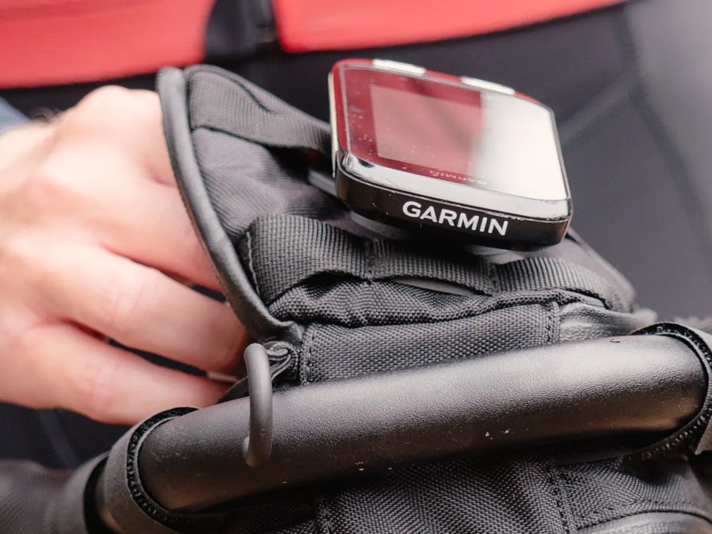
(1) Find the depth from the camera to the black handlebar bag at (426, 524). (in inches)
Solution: It's 18.8 in away.
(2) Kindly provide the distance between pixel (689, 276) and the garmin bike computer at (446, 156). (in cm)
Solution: Close to 18.9 cm.
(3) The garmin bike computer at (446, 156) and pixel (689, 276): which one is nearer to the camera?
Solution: The garmin bike computer at (446, 156) is the nearer one.
